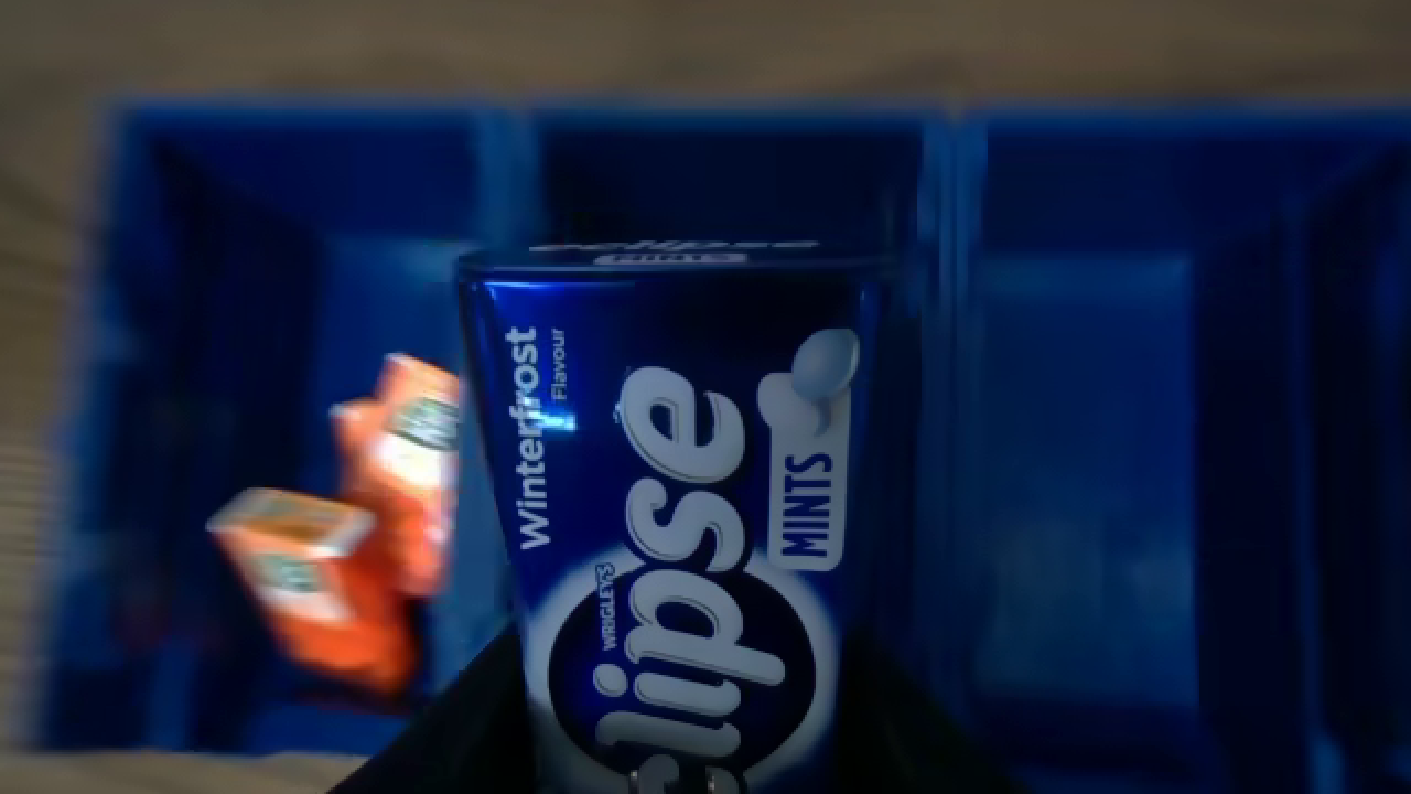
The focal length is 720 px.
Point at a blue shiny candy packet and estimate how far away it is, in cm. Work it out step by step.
Position in the image: (673, 356)
Opposite edges: (501, 517), (847, 517)
Size in pixels = 847 - 501 = 346 px
Actual size ~ 3.3 cm
Distance = focal length * actual size / size in pixels = 720 * 3.3 / 346 = 6.9 cm
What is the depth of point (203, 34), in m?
0.269
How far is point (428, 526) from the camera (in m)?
0.198
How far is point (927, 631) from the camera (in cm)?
15.5
